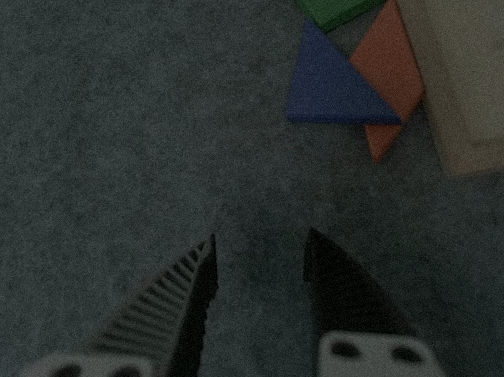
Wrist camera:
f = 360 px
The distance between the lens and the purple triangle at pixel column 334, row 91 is 152 mm.
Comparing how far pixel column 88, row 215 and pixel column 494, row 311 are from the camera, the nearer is pixel column 494, row 311.
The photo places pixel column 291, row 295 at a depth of 146 mm.
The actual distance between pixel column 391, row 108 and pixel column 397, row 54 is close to 26 mm.
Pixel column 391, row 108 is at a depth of 144 mm.
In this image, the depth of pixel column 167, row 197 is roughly 161 mm.
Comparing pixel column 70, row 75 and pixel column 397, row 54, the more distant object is pixel column 70, row 75.
